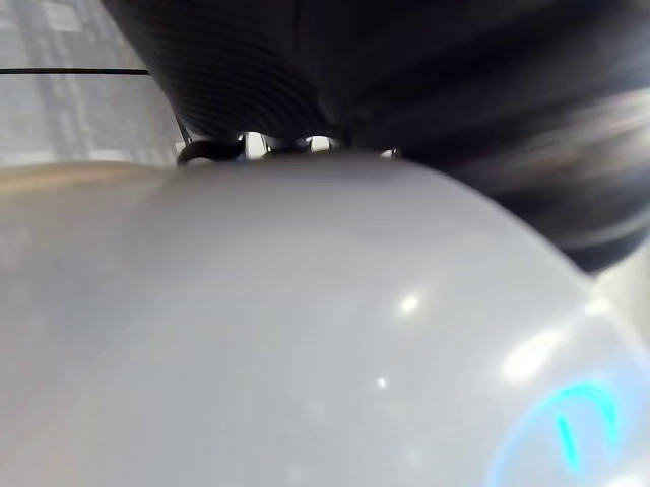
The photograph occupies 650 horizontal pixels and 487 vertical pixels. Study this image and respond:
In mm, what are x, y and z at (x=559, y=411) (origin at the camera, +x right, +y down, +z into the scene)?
(44, 30, 60)

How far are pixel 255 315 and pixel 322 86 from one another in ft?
0.132

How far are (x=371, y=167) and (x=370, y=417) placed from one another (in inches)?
1.75

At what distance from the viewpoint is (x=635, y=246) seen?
58mm

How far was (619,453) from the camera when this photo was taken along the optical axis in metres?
0.110

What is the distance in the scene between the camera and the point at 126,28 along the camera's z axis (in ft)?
0.179

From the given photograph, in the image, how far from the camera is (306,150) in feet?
0.239

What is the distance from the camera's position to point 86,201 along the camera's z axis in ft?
0.210

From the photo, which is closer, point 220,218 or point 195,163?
point 220,218

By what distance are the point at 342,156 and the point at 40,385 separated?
6.1cm

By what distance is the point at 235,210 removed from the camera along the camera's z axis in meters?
0.056

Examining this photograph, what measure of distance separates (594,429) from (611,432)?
3.9cm

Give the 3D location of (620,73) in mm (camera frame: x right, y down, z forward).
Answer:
(39, -24, 41)

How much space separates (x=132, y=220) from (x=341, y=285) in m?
0.043

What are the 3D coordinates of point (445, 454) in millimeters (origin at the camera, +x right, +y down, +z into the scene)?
(17, 29, 46)

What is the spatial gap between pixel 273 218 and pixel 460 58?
3.7 centimetres

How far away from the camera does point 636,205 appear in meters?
0.051

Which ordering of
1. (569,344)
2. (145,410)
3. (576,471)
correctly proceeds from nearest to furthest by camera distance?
(145,410) < (569,344) < (576,471)

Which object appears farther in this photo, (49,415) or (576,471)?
(576,471)

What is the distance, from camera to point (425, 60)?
4.4cm

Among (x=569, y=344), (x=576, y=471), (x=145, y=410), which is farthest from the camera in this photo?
(x=576, y=471)

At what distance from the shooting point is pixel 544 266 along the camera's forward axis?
0.065 metres

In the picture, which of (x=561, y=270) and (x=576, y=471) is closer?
(x=561, y=270)
